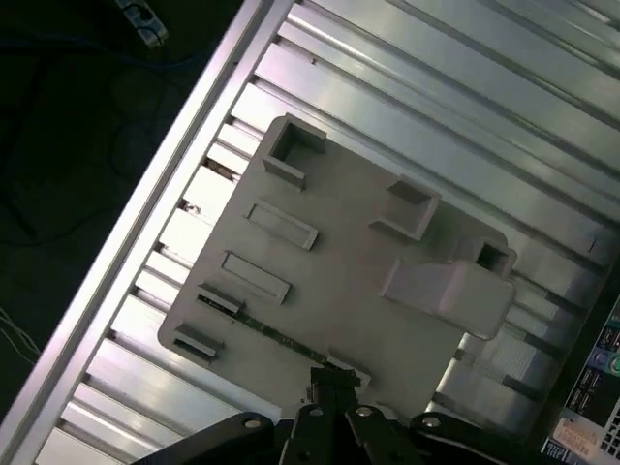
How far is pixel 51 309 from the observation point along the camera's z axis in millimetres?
1105

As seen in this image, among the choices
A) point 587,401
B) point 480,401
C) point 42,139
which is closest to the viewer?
point 587,401

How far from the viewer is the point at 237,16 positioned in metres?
0.32

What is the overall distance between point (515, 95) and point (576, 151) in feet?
0.23

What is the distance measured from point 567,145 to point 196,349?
1.141 feet

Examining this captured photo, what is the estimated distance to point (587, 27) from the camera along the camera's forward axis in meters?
0.33

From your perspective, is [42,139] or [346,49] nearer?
[346,49]

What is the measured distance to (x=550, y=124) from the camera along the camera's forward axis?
324 mm

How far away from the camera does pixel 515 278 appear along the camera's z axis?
0.32 metres

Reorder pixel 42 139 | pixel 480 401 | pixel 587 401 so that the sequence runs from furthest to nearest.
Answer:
pixel 42 139 > pixel 480 401 > pixel 587 401

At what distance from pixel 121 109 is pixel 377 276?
43.16 inches

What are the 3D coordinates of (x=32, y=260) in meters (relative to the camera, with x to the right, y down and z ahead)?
(-0.801, 0.063, 1.102)

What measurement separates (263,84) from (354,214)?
5.23 inches

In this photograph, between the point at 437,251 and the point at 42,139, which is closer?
the point at 437,251

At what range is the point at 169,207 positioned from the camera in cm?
31.1

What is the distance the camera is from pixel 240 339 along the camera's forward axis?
0.987ft

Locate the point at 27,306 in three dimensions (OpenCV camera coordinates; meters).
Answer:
(-0.816, 0.199, 1.103)

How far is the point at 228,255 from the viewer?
0.29 m

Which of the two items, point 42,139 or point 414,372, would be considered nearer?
point 414,372

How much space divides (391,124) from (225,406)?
26.7cm

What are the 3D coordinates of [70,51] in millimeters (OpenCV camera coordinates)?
(-681, -533, 1085)

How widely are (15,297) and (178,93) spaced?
2.498ft

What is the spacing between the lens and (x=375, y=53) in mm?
322
